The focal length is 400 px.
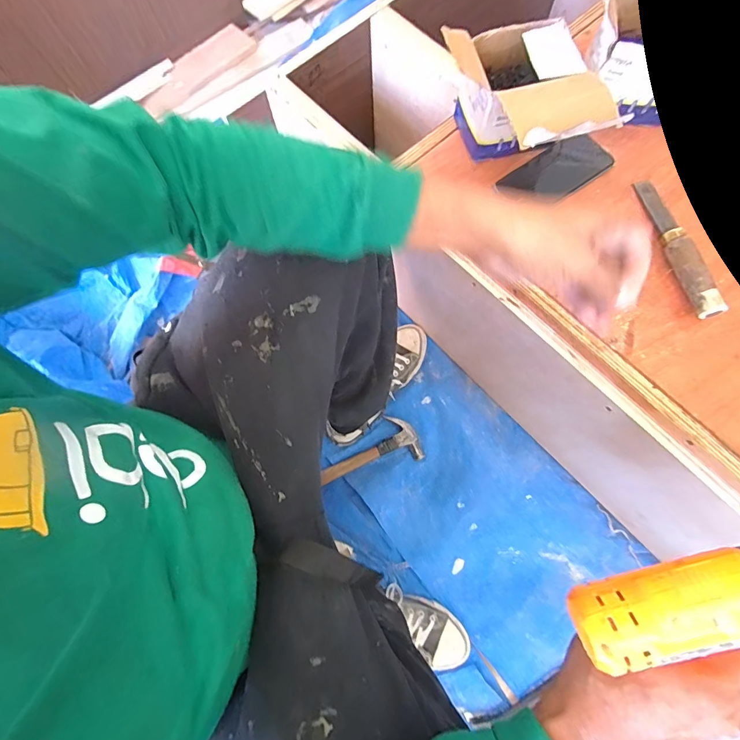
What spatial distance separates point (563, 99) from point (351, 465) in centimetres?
63.4

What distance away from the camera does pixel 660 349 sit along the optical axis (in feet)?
1.546

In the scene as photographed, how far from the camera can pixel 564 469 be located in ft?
2.468

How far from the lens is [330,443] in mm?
786

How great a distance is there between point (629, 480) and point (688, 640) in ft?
1.292

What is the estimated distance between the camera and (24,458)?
0.200 meters

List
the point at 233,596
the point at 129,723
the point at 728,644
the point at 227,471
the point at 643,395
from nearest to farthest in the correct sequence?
the point at 129,723
the point at 728,644
the point at 233,596
the point at 227,471
the point at 643,395

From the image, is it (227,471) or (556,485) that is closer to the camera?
(227,471)

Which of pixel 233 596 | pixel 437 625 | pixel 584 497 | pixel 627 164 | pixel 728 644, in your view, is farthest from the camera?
pixel 584 497

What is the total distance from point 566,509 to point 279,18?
138.5 cm

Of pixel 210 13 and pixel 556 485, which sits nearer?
pixel 556 485

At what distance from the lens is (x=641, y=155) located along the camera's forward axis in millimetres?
546

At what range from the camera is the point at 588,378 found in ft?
1.629

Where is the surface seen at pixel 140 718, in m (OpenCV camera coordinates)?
(-0.124, 0.189, 0.215)

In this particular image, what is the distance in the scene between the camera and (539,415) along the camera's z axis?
0.684 meters

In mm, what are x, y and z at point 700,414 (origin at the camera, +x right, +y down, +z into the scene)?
(372, 50, 450)

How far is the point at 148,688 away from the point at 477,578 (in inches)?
24.43

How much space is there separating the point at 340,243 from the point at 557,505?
652 millimetres

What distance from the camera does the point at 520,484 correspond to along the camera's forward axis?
73.4 centimetres

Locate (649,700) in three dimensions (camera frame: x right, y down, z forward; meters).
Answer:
(0.185, 0.218, 0.263)

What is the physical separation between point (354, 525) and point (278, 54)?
124.9 centimetres

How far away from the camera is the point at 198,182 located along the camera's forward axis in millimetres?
284
